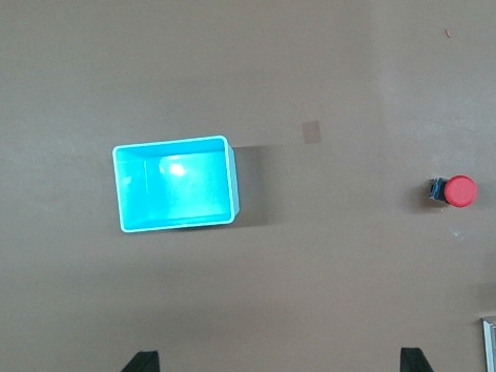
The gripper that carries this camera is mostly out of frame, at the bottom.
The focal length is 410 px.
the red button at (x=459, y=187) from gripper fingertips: 15.2 in
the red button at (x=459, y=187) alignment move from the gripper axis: right by 7.5 in / up by 2.2 in
